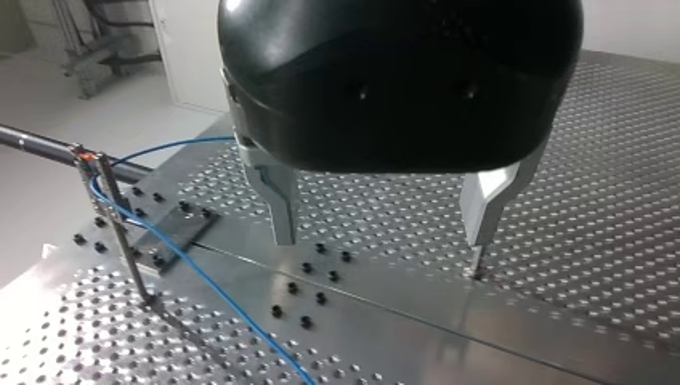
How far is the post at (x=121, y=233) located from the point at (x=165, y=68)?
A) 5.9 feet
B) 10.1 feet
-> A
Now find how far the point at (x=48, y=60) is from the point at (x=39, y=252).
A) 4.6 feet
B) 10.2 feet
-> A
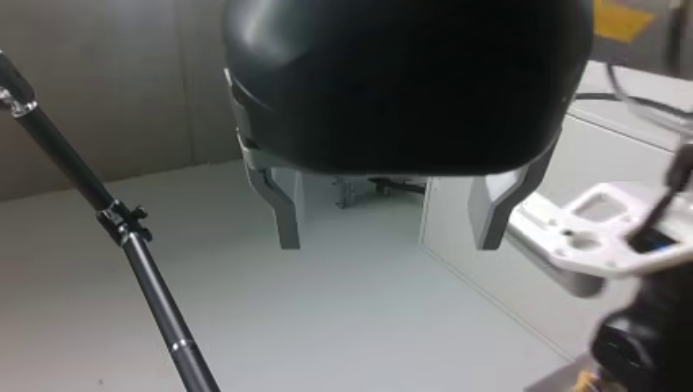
How far is the point at (x=146, y=69) located from the dark rod at (x=139, y=245)?
A) 5.0 feet
B) 2.3 feet
-> A
Now find how far the point at (x=231, y=271) is from the point at (x=51, y=307).
A) 3.2 feet
B) 5.6 feet
C) 1.8 feet
D) 1.0 feet
-> C
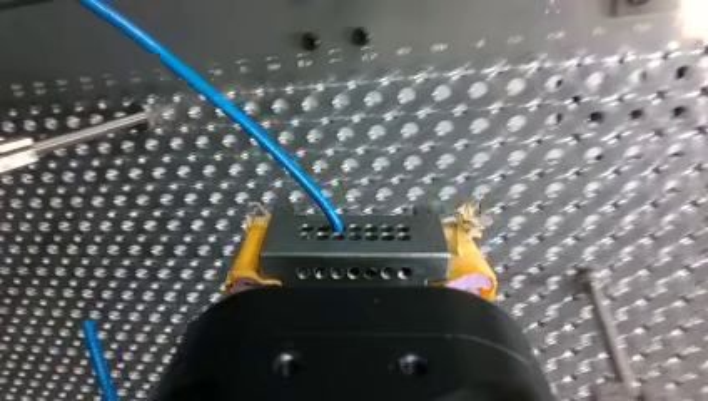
How far is the point at (x=411, y=179) located from the black connector at (x=354, y=259)?
A) 0.4 feet
B) 0.3 feet
C) 0.7 feet
-> C
Now find how far the point at (x=62, y=241) is from the desk at (x=585, y=126).
A) 0.8 feet
B) 0.5 feet
C) 1.3 feet
-> C
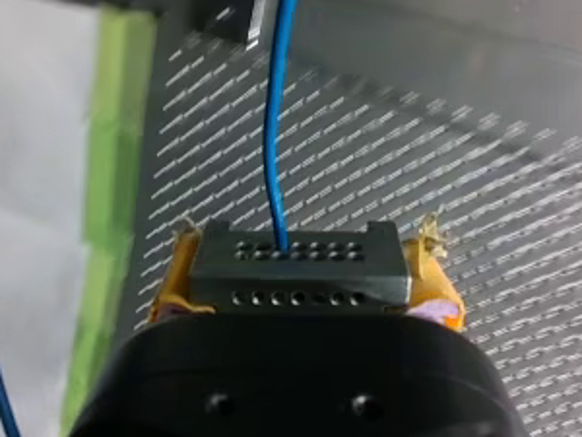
How far is the connector at (x=295, y=265) located from the point at (x=198, y=146)?
A) 1.3 feet
B) 2.3 feet
-> A
Now find how far the point at (x=416, y=0) is from the point at (x=551, y=166).
A) 0.5 feet
B) 0.3 feet
-> A
